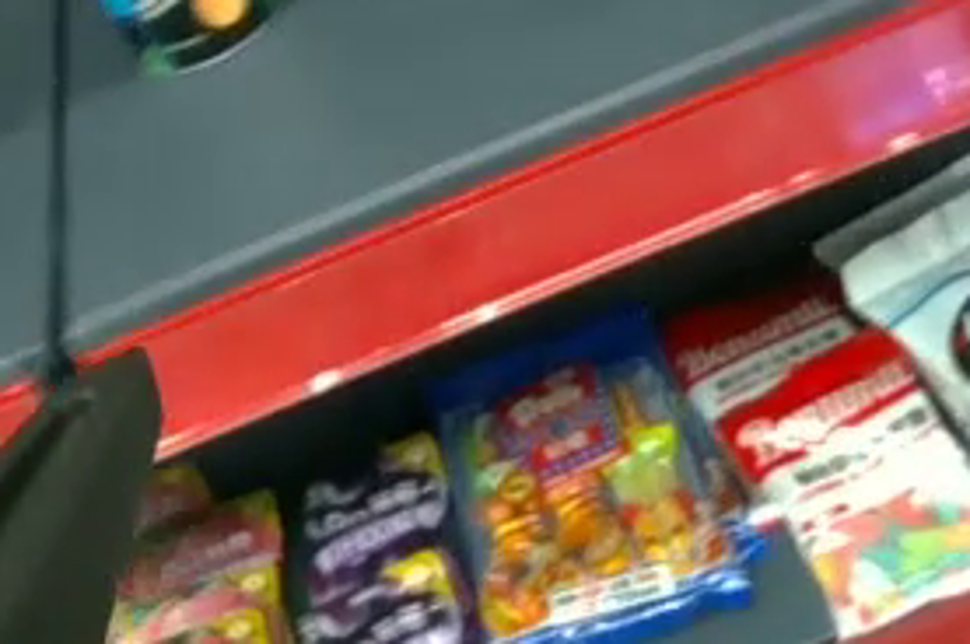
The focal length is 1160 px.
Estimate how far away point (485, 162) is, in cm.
35.5
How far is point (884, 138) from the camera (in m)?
0.349
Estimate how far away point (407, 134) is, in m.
0.376
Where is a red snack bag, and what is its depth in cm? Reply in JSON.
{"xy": [849, 449], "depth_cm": 69.9}
